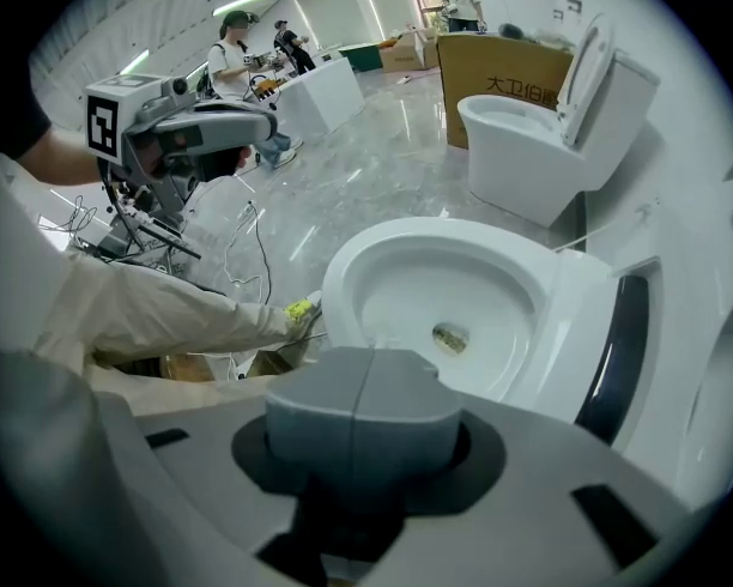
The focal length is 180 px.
camera to the spot at column 367, row 268 distance pls
(Unit: inches) No need to be exact.

15

Is the spot at column 231, row 373 farther from the camera than the spot at column 329, row 297, or is it the other way around?

spot at column 231, row 373

Distance from camera: which is greater, the spot at column 294, row 260 or the spot at column 512, row 312?

spot at column 294, row 260

Looking at this photo, is the spot at column 434, row 129 farther from the camera than the spot at column 310, row 342?

yes

